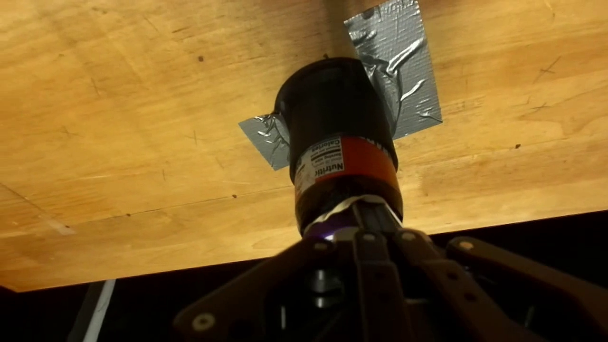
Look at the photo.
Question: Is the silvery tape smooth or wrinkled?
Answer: The tape is wrinkled in places.

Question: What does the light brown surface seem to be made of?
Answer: It seems to be made of wood.

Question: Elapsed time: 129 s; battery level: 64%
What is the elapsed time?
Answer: 129 s

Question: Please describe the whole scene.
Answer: A dark, rounded container with an orange and white label sits against a light wooden surface, with pieces of silvery tape beside it. The dark arms of a gripper reach in from the bottom of the view, right up to the container. The area beyond the edge of the wood is mostly black.

Question: I want to know how far the spot at pixel (343,204) is from the camera. A rough figure will do. Write numbers in words.
Answer: Seven inches.

Question: Tell me how far it is between the spot at pixel (343,204) and pixel (398,49). A rough figure will do. Write numbers in words.
Answer: Five inches.

